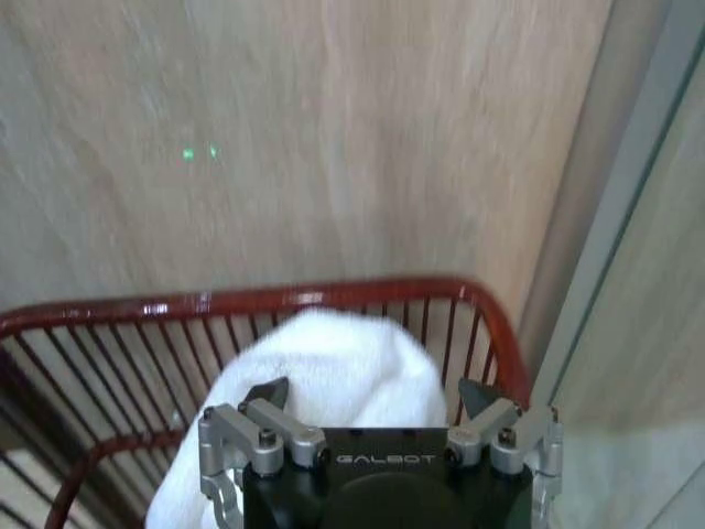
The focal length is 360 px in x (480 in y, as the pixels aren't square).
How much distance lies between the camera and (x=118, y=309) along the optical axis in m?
0.28

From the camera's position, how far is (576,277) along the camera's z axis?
27.5 centimetres

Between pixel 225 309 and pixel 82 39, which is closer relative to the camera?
pixel 82 39

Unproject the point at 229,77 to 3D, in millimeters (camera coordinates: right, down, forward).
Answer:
(-75, -87, 213)

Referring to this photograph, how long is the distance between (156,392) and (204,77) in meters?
0.24

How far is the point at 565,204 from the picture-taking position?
0.819 ft

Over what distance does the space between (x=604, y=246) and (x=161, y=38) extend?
12.24 inches

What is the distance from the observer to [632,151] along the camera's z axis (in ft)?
0.75

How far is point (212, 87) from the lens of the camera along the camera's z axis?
21.6 centimetres

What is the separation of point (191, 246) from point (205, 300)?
0.03 metres

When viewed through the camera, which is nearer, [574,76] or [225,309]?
[574,76]

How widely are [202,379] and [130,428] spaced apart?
11.0cm

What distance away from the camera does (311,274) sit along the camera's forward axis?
0.938 feet

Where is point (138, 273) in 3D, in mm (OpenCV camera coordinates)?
(-175, 1, 288)

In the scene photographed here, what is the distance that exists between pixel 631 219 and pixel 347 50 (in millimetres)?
208

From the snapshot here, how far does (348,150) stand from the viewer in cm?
23.5

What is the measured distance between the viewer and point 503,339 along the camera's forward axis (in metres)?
0.26

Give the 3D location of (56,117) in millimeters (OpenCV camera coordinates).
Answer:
(-190, -74, 228)

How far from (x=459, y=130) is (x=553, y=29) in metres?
0.06

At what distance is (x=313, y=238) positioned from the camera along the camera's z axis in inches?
10.58

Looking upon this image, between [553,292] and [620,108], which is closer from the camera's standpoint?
[620,108]
